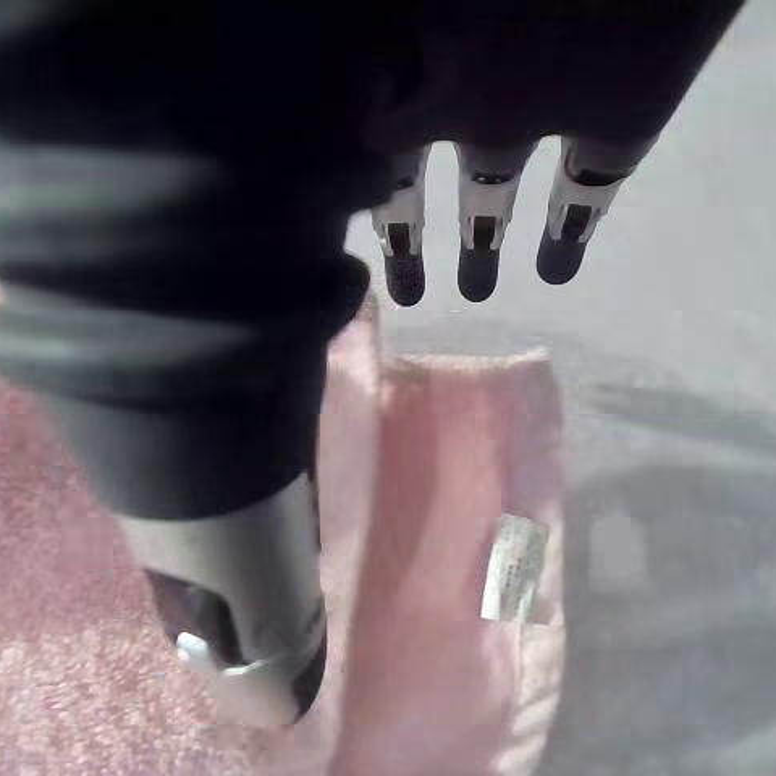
how far away is the small white label from the camera in this shot
Measure in millimetres. Answer in JSON.
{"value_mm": 178}
Longest visible extent of the small white label? Measure in millimetres. Answer in JSON.
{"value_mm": 38}
